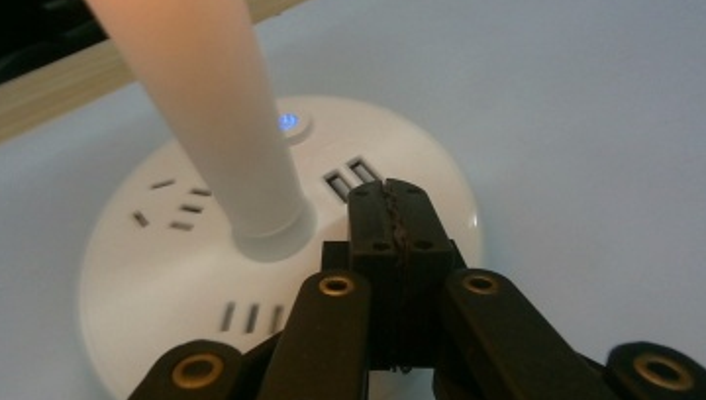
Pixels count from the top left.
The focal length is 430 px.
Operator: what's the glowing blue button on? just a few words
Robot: the white base
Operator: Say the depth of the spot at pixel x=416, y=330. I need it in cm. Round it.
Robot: Looking through the camera, the spot at pixel x=416, y=330 is about 8 cm away.
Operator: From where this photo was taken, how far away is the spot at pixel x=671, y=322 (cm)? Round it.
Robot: Looking through the camera, the spot at pixel x=671, y=322 is about 12 cm away.
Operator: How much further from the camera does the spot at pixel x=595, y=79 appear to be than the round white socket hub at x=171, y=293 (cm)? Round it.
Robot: How much farther the spot at pixel x=595, y=79 is than the round white socket hub at x=171, y=293 from the camera: 8 cm.
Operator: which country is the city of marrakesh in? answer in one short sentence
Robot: marrakesh is in morocco.
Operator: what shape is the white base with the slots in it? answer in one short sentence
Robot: it's round, like a flat disc.
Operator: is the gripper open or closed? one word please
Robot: closed
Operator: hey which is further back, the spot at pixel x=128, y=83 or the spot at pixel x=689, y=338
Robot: Between the spot at pixel x=128, y=83 and the spot at pixel x=689, y=338, the greater distance from the camera belongs to the spot at pixel x=128, y=83.
